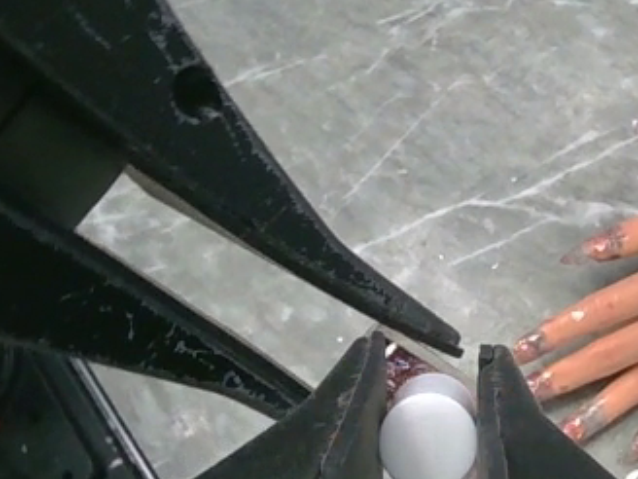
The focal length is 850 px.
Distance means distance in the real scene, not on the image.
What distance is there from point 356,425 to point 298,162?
1.307 feet

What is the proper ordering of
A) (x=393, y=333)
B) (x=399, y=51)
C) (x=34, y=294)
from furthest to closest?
(x=399, y=51) > (x=393, y=333) > (x=34, y=294)

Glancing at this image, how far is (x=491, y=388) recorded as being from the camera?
113 mm

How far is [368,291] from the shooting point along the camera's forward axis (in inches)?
6.20

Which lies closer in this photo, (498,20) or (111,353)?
(111,353)

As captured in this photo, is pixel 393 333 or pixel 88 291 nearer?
pixel 88 291

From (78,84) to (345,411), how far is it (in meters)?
0.055

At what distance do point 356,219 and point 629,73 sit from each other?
17.2cm

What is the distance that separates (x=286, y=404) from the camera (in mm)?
158

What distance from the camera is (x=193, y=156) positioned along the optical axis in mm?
133

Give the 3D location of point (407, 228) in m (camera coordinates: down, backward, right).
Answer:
(-0.006, -0.459, 0.049)

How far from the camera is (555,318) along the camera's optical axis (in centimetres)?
37.8

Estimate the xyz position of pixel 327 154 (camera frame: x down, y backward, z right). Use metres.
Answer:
(-0.048, -0.491, 0.007)

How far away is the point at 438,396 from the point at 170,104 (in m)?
0.057

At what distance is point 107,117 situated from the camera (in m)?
0.123

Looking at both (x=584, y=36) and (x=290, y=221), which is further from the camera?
(x=584, y=36)

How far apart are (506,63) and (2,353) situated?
0.319m

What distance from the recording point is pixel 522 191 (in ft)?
1.458

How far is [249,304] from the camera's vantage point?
1.557ft

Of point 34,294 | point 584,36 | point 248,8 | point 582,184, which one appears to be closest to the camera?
point 34,294

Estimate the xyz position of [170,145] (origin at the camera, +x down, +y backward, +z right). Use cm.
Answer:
(-1.4, -13.0, -2.1)

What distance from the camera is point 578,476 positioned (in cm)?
8.1

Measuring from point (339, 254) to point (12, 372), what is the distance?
1.262ft
